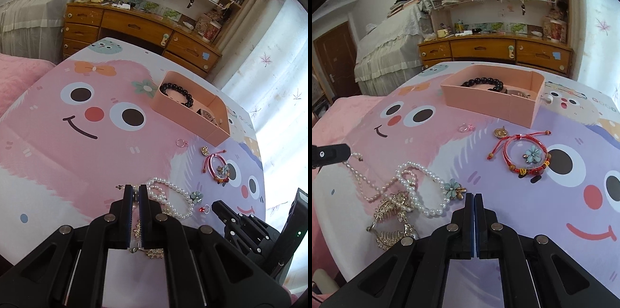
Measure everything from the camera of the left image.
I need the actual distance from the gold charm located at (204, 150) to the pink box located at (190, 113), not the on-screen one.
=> Around 3 inches, point to point.
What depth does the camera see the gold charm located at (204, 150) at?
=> Looks like 11 inches.
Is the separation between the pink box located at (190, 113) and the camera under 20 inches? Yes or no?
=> yes
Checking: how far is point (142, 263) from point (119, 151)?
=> I get 7 inches.
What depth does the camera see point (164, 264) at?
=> The camera is 7 inches from point (164, 264).
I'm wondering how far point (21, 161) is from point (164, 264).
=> Just about 10 inches.
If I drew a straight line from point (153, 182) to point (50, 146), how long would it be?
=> Approximately 7 inches.
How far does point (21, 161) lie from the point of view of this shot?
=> The depth is 6 inches.
